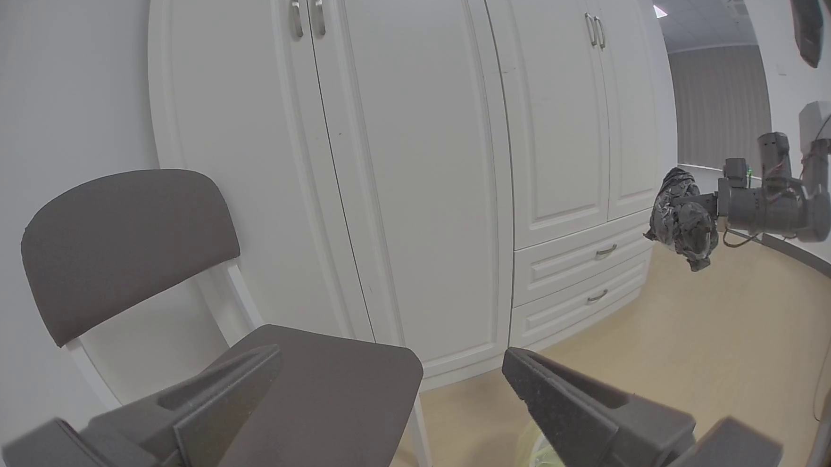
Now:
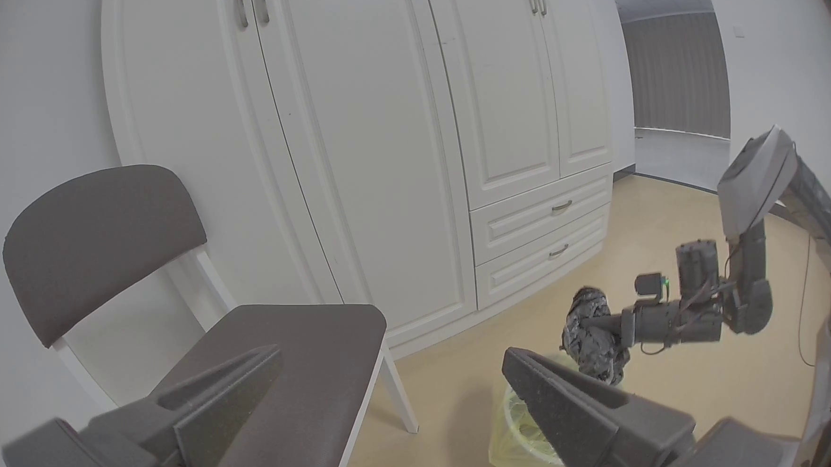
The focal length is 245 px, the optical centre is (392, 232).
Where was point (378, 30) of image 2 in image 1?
[437, 54]
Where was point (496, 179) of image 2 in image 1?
[545, 219]
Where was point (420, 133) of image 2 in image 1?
[473, 165]
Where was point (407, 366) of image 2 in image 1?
[430, 400]
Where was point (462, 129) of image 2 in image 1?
[516, 165]
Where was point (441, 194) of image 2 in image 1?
[487, 231]
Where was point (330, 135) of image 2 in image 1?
[381, 160]
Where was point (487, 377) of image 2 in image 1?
[512, 425]
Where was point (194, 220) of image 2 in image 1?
[229, 232]
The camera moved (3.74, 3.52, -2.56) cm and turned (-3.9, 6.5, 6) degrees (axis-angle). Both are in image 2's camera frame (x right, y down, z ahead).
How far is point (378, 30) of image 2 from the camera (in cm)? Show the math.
Match in image 1: (437, 54)
Lens distortion: too large to triangulate
Depth ≈ 44.7 cm
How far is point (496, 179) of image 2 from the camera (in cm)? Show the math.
Match in image 1: (545, 219)
Lens distortion: too large to triangulate
Depth ≈ 65.9 cm
